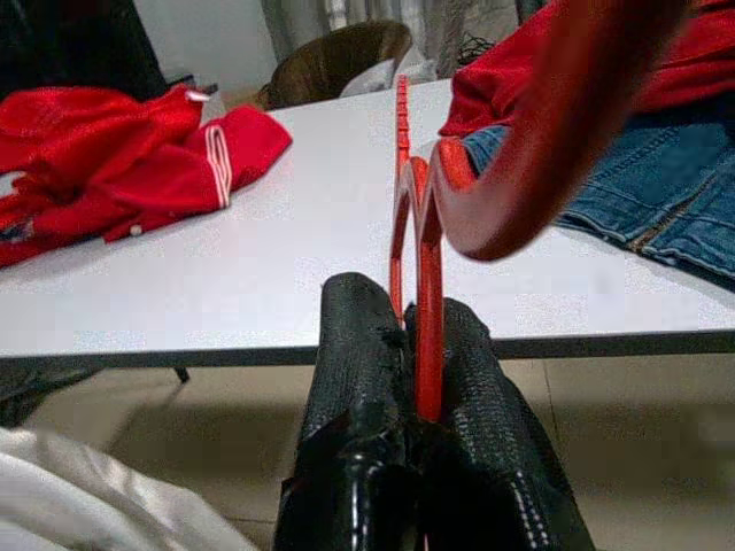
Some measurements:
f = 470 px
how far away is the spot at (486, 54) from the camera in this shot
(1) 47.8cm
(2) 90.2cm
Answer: (1)
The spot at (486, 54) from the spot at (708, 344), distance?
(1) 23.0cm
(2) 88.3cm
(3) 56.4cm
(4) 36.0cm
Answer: (4)
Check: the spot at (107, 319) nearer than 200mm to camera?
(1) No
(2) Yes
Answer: (1)
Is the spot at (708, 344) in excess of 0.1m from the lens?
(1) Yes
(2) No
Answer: (1)
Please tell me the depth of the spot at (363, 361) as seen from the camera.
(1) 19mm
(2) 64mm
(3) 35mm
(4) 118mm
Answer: (2)
